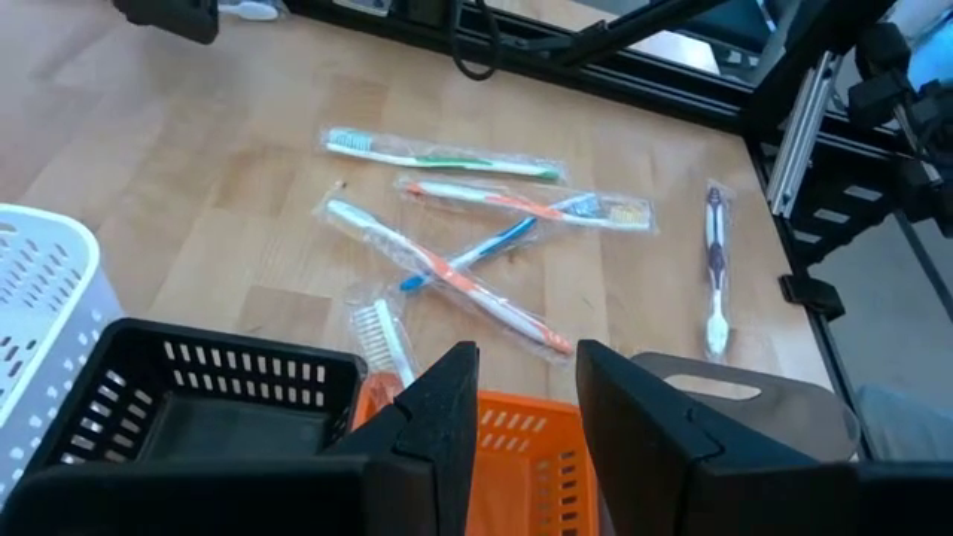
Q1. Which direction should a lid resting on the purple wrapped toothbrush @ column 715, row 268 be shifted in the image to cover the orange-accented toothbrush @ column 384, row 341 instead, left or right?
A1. left

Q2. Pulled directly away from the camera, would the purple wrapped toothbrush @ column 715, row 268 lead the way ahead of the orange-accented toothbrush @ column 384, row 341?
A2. yes

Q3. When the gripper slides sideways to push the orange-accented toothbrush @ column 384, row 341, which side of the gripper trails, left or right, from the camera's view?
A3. right

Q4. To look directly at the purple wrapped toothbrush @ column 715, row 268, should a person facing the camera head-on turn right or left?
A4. left

